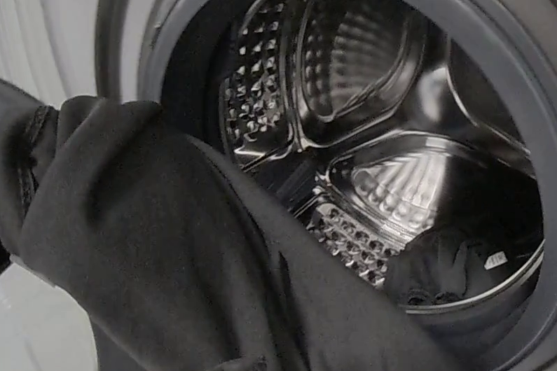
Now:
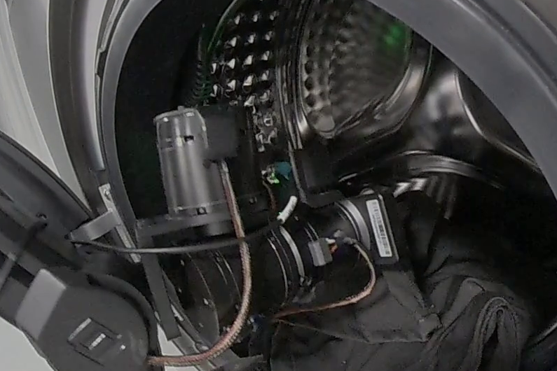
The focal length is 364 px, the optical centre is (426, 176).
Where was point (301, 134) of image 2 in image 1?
[301, 117]
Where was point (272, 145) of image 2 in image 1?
[275, 127]
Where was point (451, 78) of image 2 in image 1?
[441, 67]
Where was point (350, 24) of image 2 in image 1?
[351, 19]
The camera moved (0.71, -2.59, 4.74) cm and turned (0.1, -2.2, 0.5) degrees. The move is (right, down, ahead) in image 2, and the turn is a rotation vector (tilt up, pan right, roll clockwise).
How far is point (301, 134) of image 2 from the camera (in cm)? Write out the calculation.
Same point in image 1: (301, 117)
Lens distortion: small
Without the rotation = (301, 117) rotated by (-0.1, 2.2, -0.5) degrees = (316, 119)
Shift in x = 316 - 301 = 15 px
Pixels from centre = 316 - 426 = -110 px
Depth = (focal length · move right - pixels from centre · move ahead) / shift = (364 · 0.71 - (-110) · 4.74) / 15 = (258.44 - (-521.4)) / 15 = 779.84 / 15 = 52.0 cm
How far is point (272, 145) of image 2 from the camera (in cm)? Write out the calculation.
Same point in image 1: (275, 127)
Lens distortion: too large to triangulate
Estimated depth ≈ 49.6 cm
